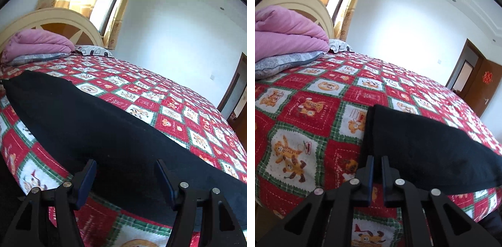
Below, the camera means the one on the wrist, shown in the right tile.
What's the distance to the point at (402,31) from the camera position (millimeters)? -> 1720 mm
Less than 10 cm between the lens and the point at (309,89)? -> no
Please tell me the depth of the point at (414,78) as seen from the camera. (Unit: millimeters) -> 882 mm
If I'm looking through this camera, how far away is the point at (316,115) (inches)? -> 6.5 in
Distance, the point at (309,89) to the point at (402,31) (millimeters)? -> 2398 mm
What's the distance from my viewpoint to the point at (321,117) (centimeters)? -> 16.6 cm
